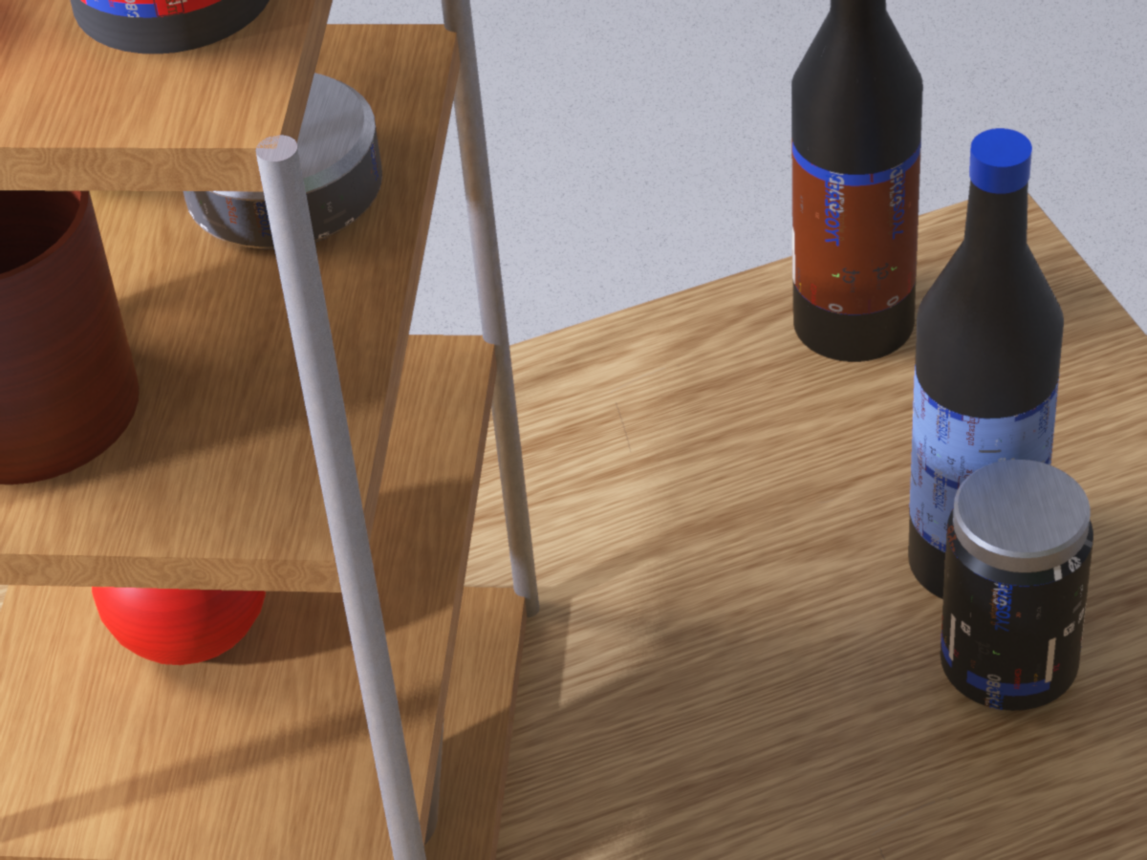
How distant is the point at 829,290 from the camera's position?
1.577 metres

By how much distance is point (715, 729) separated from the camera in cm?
141.9

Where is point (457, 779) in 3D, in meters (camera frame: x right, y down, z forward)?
(-0.062, 0.185, 1.385)

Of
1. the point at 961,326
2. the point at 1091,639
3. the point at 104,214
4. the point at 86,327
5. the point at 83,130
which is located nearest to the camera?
the point at 83,130

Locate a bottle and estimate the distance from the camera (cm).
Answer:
(982,352), 133.4 cm

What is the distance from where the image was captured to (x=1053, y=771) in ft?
4.543

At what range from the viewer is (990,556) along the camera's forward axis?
133.2cm

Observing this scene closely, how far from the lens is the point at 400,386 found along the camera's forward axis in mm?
1315

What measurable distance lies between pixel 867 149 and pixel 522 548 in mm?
304

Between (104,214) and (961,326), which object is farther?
(961,326)

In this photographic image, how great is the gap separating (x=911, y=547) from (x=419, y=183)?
18.69 inches

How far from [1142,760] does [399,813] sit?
1.612 ft

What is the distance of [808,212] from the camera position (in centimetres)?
154.6

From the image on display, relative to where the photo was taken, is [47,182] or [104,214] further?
[104,214]

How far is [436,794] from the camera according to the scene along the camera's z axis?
52.64 inches

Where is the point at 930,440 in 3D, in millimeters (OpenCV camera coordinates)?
(191, 5, 1396)

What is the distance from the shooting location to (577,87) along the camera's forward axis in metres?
2.945

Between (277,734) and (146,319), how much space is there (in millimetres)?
208
